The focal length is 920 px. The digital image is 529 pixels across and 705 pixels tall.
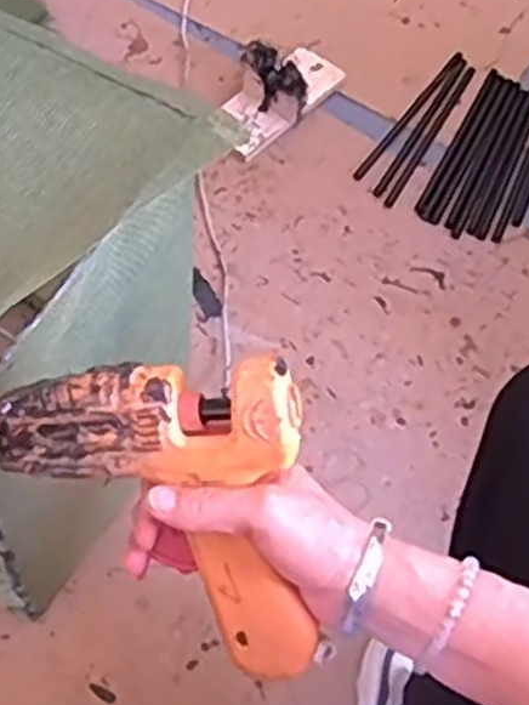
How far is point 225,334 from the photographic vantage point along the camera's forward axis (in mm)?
997

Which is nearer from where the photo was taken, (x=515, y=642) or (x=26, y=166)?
(x=515, y=642)

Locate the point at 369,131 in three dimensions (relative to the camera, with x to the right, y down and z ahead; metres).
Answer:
(0.131, -0.281, 1.169)

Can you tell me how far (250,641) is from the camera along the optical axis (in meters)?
0.470

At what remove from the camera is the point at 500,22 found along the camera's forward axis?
1268mm

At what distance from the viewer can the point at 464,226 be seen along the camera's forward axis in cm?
108.8

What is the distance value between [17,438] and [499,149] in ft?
2.808

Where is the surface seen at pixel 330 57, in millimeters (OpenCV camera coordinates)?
(86, -388, 1200)

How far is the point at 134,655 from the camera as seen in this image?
0.831 metres

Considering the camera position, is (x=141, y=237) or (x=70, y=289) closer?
(x=70, y=289)

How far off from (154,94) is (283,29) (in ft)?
2.198

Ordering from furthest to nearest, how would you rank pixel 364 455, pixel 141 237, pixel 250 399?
1. pixel 364 455
2. pixel 141 237
3. pixel 250 399

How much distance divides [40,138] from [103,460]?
0.807ft

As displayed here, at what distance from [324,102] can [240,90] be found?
10.8 cm

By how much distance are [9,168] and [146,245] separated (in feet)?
0.357

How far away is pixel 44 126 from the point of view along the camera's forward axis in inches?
23.30

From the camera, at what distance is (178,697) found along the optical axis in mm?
815

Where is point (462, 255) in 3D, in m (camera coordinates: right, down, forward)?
(0.222, -0.112, 1.072)

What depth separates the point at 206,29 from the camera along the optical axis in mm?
1233

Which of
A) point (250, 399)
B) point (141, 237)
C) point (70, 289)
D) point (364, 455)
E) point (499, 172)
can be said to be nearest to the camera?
point (250, 399)

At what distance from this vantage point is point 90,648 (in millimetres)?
832

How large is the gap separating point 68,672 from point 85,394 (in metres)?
0.465

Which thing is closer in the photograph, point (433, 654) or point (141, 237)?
point (433, 654)
